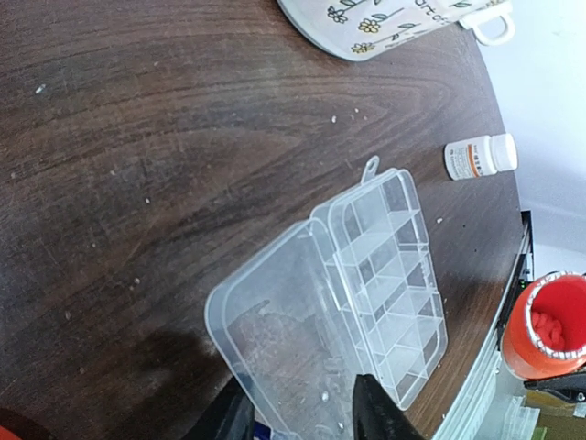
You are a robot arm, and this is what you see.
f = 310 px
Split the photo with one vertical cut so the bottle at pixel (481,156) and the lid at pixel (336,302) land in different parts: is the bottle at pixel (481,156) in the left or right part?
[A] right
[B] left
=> [A]
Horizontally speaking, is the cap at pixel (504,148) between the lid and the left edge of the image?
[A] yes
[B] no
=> [B]
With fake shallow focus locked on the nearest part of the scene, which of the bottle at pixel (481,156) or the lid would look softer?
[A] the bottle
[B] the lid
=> [A]
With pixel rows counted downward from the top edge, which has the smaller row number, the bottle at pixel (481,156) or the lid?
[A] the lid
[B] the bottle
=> [B]
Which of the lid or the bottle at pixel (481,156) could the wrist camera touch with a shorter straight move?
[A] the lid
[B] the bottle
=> [A]
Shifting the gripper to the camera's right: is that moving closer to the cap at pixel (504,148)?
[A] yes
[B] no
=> [A]
